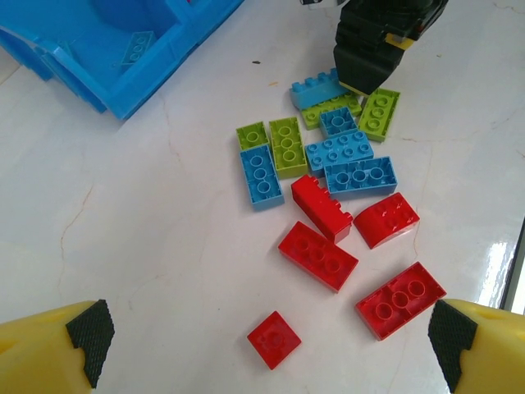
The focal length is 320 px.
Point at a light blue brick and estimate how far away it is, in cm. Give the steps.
Position in the image: (371, 176)
Opposite edges: (327, 184), (394, 174)
Apparent span = √((394 − 327)² + (184 − 174)²) = 68 px
Physical span ≈ 6.3 cm
Distance from the camera = focal length × physical span ÷ apparent span = 320 × 6.3 ÷ 68 = 29.6 cm
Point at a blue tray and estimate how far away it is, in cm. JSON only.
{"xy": [113, 49], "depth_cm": 48.4}
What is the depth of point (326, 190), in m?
0.30
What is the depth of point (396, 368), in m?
0.25
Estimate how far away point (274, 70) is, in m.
0.42
